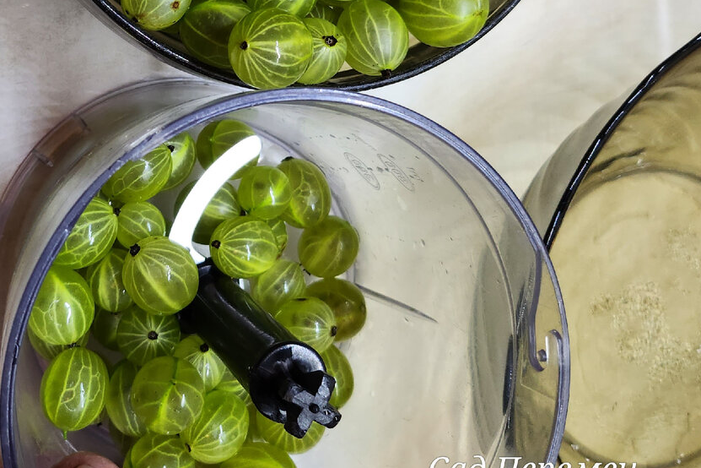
- the green gooseberry at pixel x=444, y=8 depth value: 26.7 cm
- distance from the point at x=676, y=93 to the green gooseberry at pixel x=444, y=8: 8.6 cm
- farther from camera (the point at x=536, y=413 vs the point at x=651, y=148): The point at x=651, y=148
- depth at the point at x=340, y=255: 27.7 cm
- the point at x=676, y=93 camera distance: 31.5 cm
- 3D dist the point at x=340, y=255 to the point at x=536, y=413: 5.3 cm
